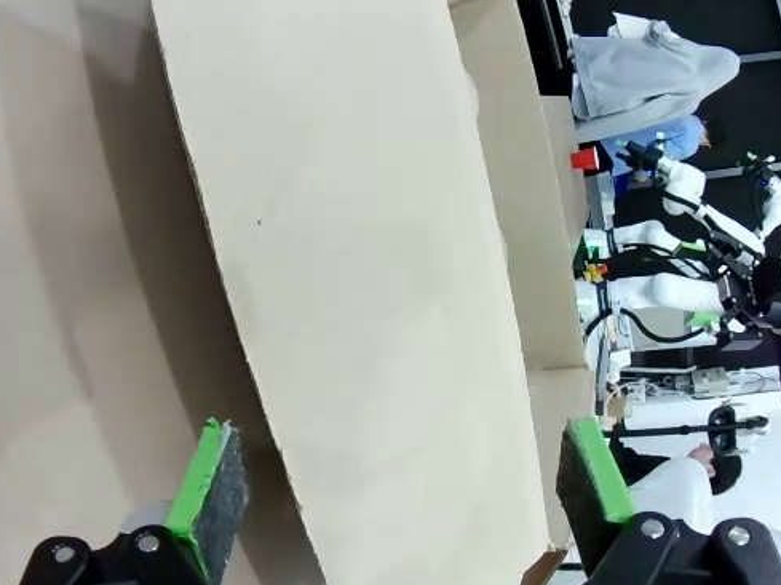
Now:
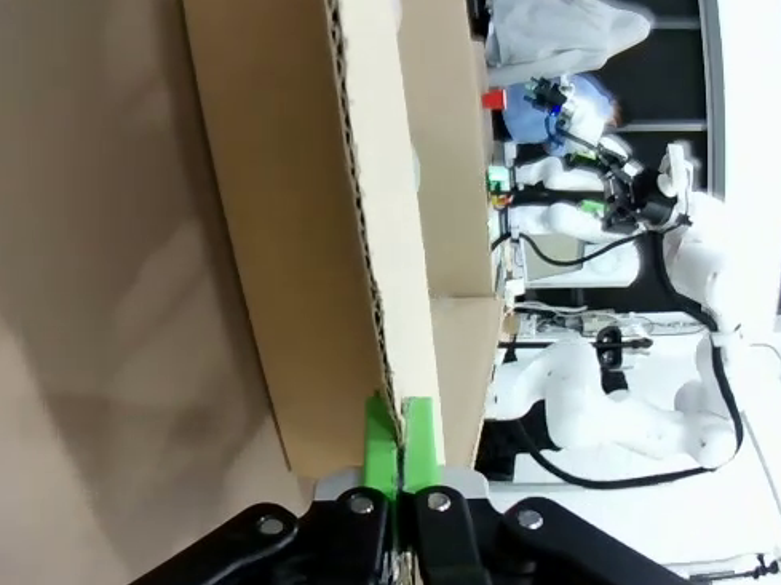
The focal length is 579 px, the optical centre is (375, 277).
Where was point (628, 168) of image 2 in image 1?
[745, 256]
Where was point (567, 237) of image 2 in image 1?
[673, 310]
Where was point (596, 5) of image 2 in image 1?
[681, 44]
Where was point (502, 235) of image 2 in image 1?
[602, 312]
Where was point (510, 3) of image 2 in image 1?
[592, 51]
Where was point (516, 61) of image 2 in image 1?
[605, 113]
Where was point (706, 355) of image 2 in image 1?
out of view
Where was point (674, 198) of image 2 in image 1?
out of view
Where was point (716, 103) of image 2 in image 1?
out of view
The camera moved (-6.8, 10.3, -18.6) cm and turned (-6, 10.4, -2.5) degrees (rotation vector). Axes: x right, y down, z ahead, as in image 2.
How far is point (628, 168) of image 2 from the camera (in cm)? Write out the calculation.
Match in image 1: (745, 256)
Lens distortion: too large to triangulate
Estimated depth ≈ 87.7 cm
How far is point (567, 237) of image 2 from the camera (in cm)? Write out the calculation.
Match in image 1: (673, 310)
Lens distortion: too large to triangulate
Estimated depth ≈ 230.3 cm
